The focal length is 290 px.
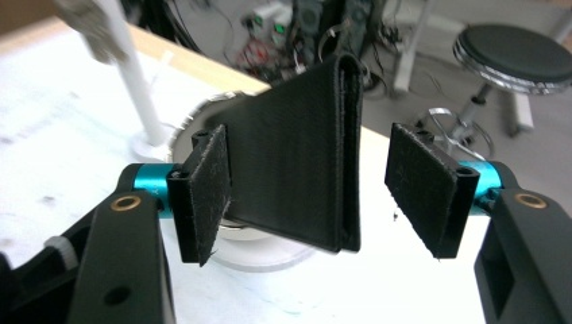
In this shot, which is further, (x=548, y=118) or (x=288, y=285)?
(x=548, y=118)

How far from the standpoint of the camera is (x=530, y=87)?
0.778m

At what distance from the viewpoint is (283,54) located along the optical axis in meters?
1.633

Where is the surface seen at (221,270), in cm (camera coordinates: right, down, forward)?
(-5.9, 10.1, 27.3)

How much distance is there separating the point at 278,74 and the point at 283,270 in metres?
1.404

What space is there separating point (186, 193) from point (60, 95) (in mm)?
458

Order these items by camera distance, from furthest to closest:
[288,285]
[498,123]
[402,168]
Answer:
1. [498,123]
2. [288,285]
3. [402,168]

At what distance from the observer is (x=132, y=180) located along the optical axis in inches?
3.35

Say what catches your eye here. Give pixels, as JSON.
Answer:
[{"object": "flat black wallet-like case", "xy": [297, 168]}]

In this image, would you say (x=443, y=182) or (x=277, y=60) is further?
(x=277, y=60)

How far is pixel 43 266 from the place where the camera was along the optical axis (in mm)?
65

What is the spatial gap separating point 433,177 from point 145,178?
0.084m

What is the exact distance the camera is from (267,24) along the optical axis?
1.685 meters

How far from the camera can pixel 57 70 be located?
0.445 m

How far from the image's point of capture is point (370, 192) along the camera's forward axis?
341mm

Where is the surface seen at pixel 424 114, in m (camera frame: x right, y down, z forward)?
(0.651, -0.227, 1.364)

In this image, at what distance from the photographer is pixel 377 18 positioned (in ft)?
5.266

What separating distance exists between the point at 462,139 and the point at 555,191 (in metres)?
0.437
